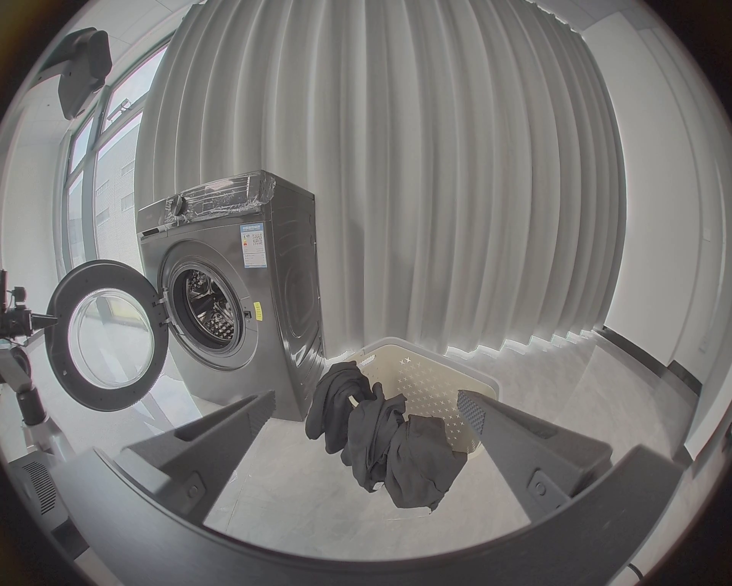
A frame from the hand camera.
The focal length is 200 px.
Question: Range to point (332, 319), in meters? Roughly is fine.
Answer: 0.97 m

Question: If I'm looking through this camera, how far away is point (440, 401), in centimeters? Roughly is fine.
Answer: 54 cm

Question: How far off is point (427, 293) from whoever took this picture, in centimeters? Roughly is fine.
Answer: 98 cm

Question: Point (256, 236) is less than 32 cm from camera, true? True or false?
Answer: False

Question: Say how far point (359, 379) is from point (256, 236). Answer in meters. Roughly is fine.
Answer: 0.42 m

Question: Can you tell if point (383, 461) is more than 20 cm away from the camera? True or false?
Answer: True

